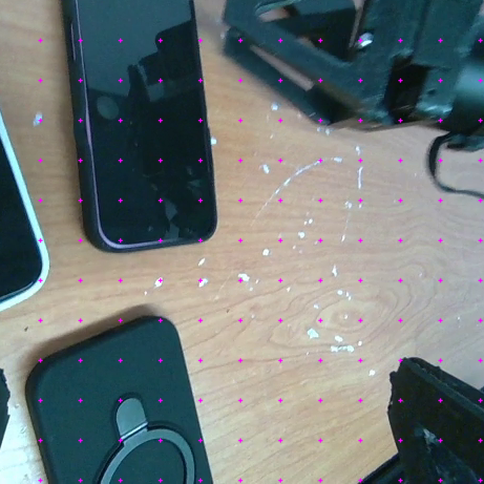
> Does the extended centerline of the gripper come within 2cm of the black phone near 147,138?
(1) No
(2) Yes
(1)
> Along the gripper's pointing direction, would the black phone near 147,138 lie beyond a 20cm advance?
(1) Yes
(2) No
(2)
